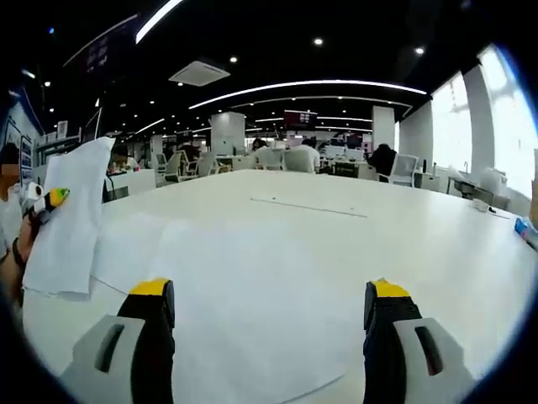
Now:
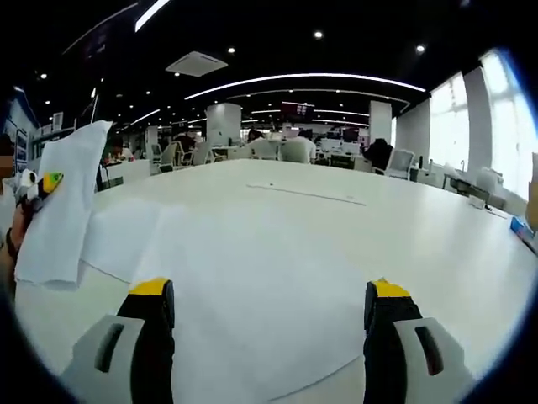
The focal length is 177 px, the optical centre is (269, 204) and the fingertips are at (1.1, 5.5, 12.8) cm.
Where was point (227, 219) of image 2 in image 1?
[231, 236]
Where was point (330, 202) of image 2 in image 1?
[333, 215]
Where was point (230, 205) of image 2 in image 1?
[234, 221]
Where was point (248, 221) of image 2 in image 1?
[251, 238]
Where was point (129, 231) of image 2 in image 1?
[136, 247]
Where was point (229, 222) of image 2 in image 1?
[233, 239]
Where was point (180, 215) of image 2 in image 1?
[184, 230]
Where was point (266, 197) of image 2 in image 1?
[269, 210]
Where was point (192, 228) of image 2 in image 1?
[196, 245]
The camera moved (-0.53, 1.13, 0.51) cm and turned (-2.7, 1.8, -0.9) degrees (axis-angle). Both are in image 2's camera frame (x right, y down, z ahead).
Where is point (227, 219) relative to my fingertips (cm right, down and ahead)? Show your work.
In image 1: (231, 236)
Lens distortion: small
With the camera's turn undone = (231, 236) rotated by (2.7, -1.8, 0.9) degrees = (225, 227)
Parallax in y = 227 − 219 = 8 px, too small to triangulate
Depth ≈ 25.7 cm
Right of the camera = (x − centre x) × depth / focal length = (227 − 269) × 25.7 / 177 = -6.1 cm
Down from the camera = (y − centre y) × depth / focal length = (219 − 204) × 25.7 / 177 = 2.2 cm
Offset = (right, down, depth) − fingertips = (-6.1, 2.2, 25.7) − (1.1, 5.5, 12.8) = (-7.2, -3.3, 12.9) cm
Between the fingers? no
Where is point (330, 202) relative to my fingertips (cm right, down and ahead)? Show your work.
In image 1: (333, 215)
Lens distortion: small
With the camera's turn undone = (333, 215) rotated by (2.7, -1.8, 0.9) degrees = (327, 208)
Parallax in y = 208 − 202 = 6 px, too small to triangulate
Depth ≈ 34.2 cm
Right of the camera ≈ 12.4 cm
Down from the camera ≈ -0.4 cm
Offset = (right, down, depth) − fingertips = (12.4, -0.4, 34.2) − (1.1, 5.5, 12.8) = (11.3, -5.9, 21.4) cm
Between the fingers? no
